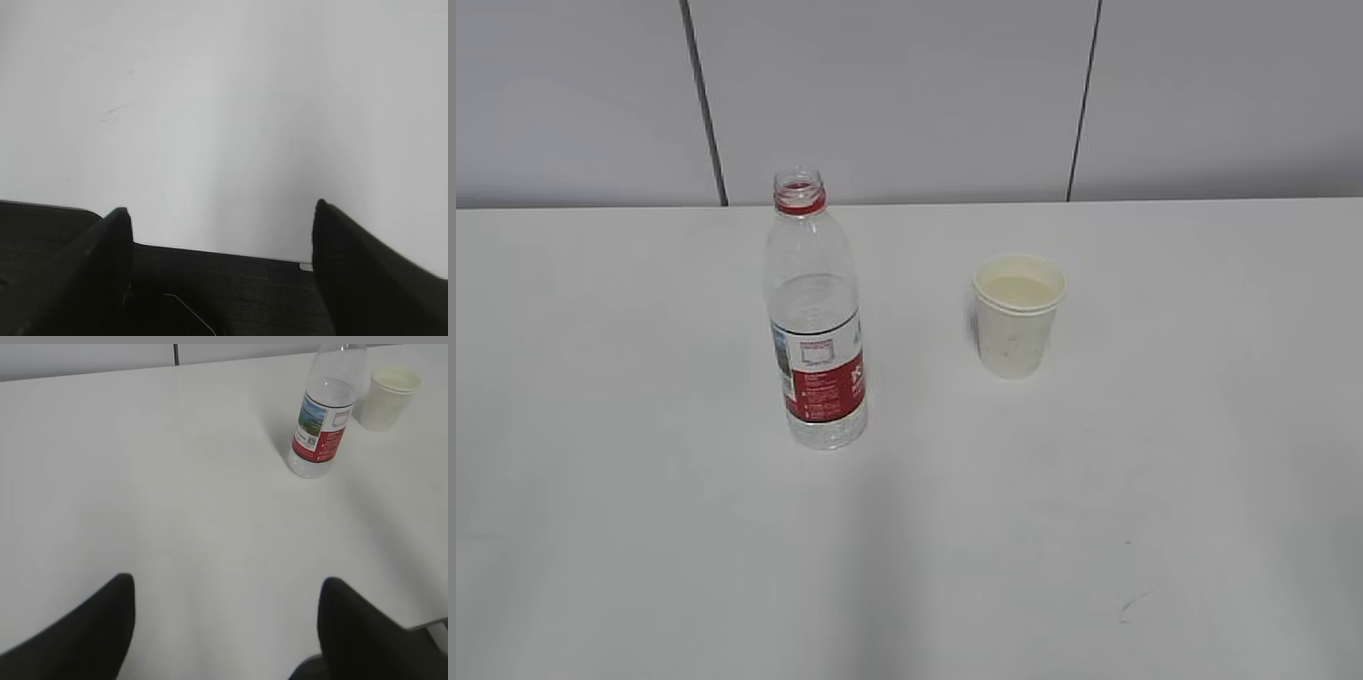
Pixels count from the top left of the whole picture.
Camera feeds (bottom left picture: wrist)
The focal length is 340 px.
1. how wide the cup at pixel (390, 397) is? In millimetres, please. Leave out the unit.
61
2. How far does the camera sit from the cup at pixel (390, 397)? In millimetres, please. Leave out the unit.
506
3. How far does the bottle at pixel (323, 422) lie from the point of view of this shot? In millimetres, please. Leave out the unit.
407
